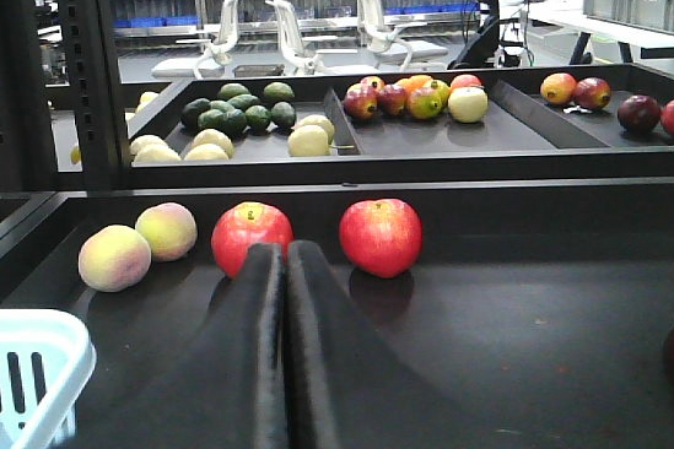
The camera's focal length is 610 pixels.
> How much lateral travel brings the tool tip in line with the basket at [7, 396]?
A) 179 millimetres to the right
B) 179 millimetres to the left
B
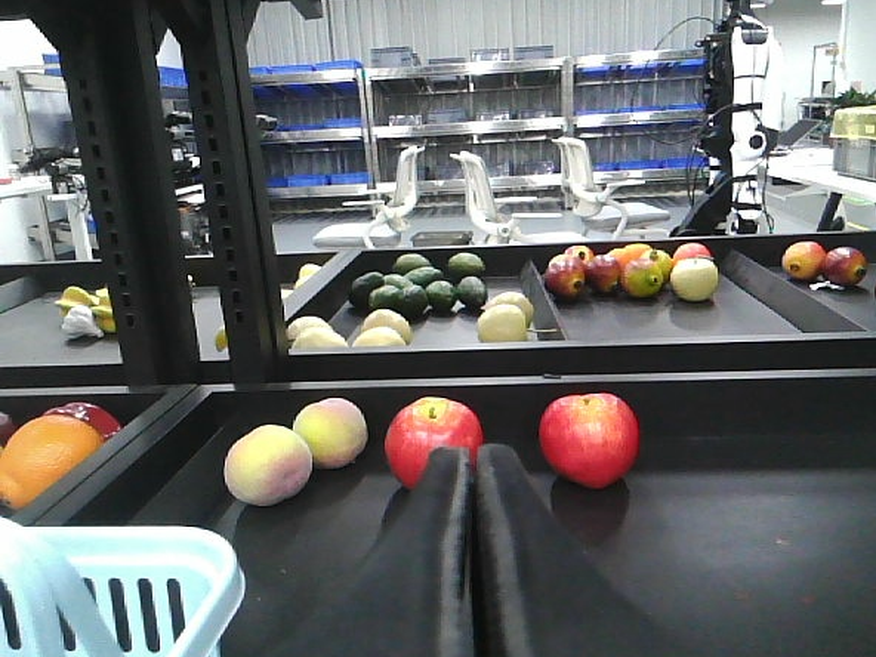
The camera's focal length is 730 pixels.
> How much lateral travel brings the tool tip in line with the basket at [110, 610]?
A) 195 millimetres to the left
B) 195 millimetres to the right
A
